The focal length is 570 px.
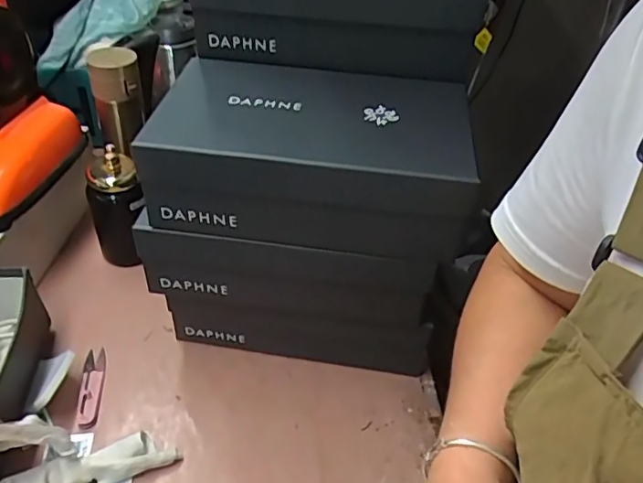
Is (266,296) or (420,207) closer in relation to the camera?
(420,207)

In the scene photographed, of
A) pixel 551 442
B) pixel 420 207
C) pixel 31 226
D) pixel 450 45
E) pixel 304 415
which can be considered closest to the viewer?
pixel 551 442

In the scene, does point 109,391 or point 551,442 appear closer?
point 551,442

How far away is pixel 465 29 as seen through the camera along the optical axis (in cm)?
57.1

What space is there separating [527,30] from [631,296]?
75.7 cm

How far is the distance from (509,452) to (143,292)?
1.817 ft

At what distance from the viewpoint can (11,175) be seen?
0.647m

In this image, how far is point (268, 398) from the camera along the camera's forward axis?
0.649 m

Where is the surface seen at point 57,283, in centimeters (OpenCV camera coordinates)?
(-34.2, 5.4, 74.3)

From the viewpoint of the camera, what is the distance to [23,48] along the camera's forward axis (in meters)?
0.687

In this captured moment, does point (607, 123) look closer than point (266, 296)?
Yes

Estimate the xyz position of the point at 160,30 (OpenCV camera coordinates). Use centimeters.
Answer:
(-23.3, -30.4, 82.7)

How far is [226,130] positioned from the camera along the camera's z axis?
51.3 centimetres

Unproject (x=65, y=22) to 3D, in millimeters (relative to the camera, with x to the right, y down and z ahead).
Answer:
(-384, -328, 858)

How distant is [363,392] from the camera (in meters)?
0.657

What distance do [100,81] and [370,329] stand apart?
0.443 meters

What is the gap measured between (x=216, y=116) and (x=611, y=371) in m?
0.407

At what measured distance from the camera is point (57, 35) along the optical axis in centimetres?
86.9

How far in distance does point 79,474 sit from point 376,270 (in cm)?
34.7

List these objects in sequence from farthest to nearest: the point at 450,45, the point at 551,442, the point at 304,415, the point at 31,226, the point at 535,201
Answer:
the point at 31,226, the point at 304,415, the point at 450,45, the point at 535,201, the point at 551,442

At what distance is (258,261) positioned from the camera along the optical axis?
0.570 meters

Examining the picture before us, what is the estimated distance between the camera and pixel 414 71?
59.2 cm

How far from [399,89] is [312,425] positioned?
368 millimetres
